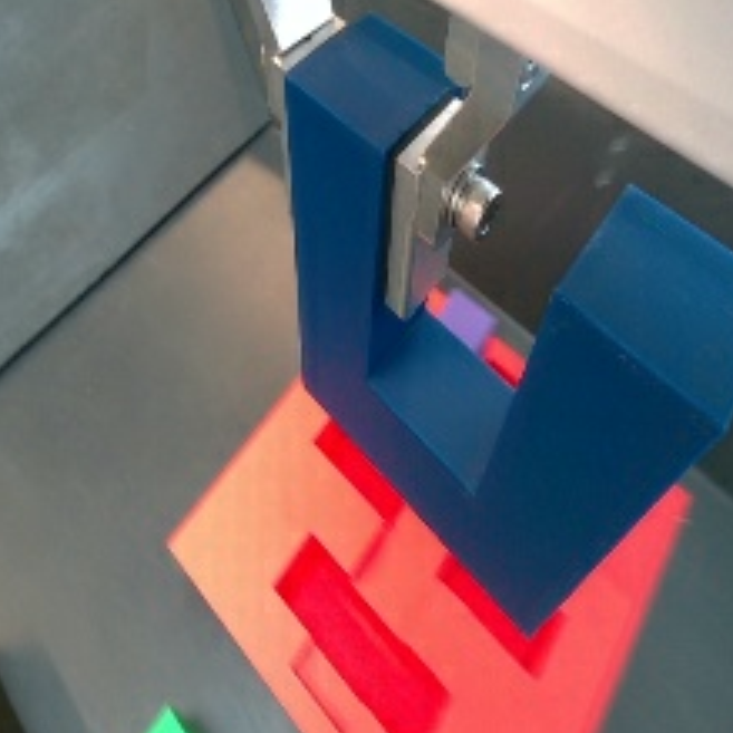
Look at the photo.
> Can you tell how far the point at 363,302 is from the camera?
The point at 363,302 sits about 14.0 centimeters away.
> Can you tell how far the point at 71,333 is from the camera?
The point at 71,333 sits about 44.3 centimeters away.
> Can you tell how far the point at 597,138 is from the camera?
The point at 597,138 sits about 36.2 centimeters away.
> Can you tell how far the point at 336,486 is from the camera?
The point at 336,486 sits about 33.6 centimeters away.
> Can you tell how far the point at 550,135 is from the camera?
The point at 550,135 sits about 38.1 centimeters away.
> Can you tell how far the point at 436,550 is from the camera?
The point at 436,550 sits about 33.1 centimeters away.
